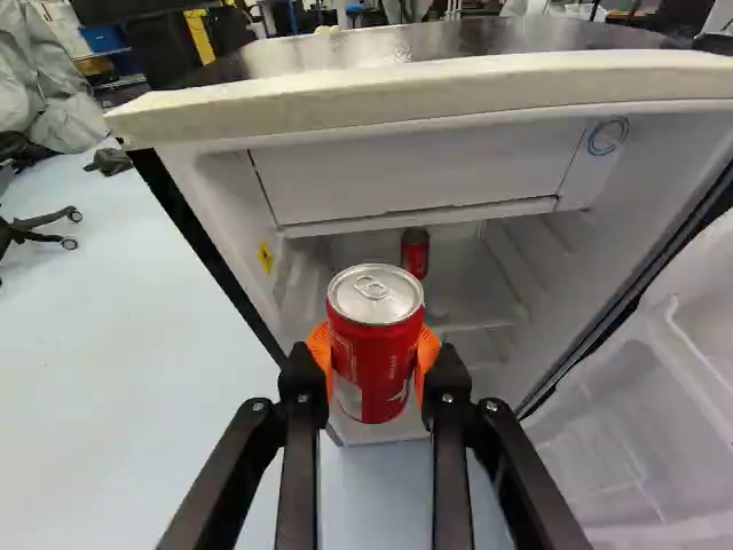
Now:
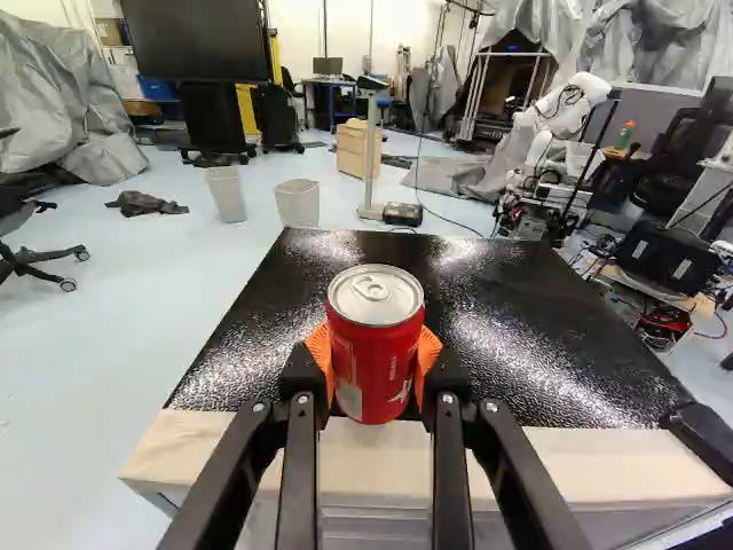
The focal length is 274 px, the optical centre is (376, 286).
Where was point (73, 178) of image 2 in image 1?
[44, 151]
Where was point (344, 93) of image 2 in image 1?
[306, 7]
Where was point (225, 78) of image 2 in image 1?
[171, 8]
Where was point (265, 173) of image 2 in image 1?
hidden
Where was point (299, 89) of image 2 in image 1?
[256, 12]
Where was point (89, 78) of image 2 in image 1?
[29, 35]
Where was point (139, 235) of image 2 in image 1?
[124, 190]
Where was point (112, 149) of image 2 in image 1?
[75, 113]
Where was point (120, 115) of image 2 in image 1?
[73, 73]
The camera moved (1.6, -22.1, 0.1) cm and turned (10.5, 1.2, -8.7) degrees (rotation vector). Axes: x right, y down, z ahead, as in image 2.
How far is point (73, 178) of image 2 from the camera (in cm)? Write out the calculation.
In image 1: (44, 151)
Lens distortion: too large to triangulate
Depth by eye ≈ 285.5 cm
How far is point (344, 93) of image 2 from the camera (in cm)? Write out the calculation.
In image 1: (306, 7)
Lens distortion: small
Without the rotation = (306, 7) rotated by (-10.5, -1.2, 8.7) degrees = (344, 87)
Disparity in y = 87 - 93 = -6 px, too small to triangulate
Depth by eye ≈ 578.3 cm
